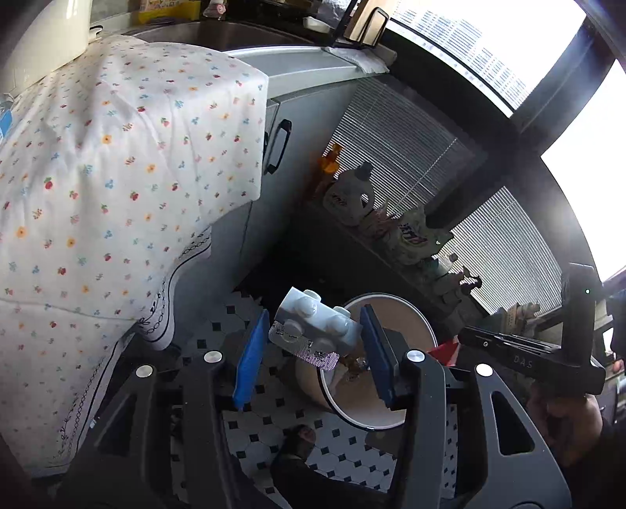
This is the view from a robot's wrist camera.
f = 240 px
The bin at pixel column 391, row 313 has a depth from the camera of 442 millimeters.
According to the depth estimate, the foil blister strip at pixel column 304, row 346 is 117 millimeters from the camera.
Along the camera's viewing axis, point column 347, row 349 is 111 millimeters out.
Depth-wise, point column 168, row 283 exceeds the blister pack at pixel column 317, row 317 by 207 millimeters.
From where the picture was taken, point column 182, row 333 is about 650 millimeters away.
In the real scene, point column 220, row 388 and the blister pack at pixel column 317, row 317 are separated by 59 millimeters, point to point.
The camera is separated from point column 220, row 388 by 64 millimeters.
